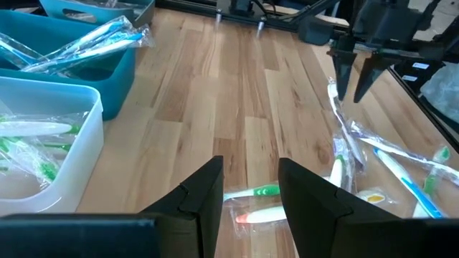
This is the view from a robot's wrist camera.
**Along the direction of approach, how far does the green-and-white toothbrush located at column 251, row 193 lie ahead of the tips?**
4.9 inches

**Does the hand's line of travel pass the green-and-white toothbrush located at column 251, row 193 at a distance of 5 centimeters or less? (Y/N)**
N

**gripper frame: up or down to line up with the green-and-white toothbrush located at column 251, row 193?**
down

